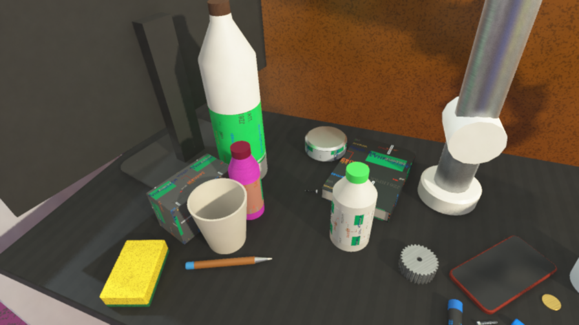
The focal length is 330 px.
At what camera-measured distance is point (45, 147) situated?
46.1 cm

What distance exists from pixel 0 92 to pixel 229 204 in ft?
1.050

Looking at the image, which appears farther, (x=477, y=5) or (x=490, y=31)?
(x=477, y=5)

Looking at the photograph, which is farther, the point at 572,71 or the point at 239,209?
the point at 572,71

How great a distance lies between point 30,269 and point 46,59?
0.313 metres

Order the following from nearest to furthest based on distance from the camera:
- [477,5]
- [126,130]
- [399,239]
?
[399,239] < [126,130] < [477,5]

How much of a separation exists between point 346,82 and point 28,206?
0.752 metres

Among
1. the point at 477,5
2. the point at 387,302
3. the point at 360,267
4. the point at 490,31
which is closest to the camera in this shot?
the point at 490,31

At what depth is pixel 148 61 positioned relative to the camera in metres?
0.536

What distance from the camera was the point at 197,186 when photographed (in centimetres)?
50.9

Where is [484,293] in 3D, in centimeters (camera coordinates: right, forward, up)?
(25.8, 43.4, -17.2)

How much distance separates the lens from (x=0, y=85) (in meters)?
0.396

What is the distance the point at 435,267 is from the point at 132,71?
0.543m

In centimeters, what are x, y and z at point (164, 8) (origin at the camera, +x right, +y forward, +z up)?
(-20.5, 54.1, 25.3)

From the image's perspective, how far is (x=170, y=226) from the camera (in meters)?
0.516

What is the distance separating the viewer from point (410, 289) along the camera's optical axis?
0.451 metres

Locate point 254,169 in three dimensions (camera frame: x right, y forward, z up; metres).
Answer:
(-0.053, 0.500, -0.010)

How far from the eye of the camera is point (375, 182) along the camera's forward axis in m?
0.580

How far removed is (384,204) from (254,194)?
0.699 ft

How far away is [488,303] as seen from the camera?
423 millimetres

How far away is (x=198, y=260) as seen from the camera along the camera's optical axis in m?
0.498

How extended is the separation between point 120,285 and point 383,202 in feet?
1.331

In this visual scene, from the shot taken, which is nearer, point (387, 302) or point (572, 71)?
point (387, 302)
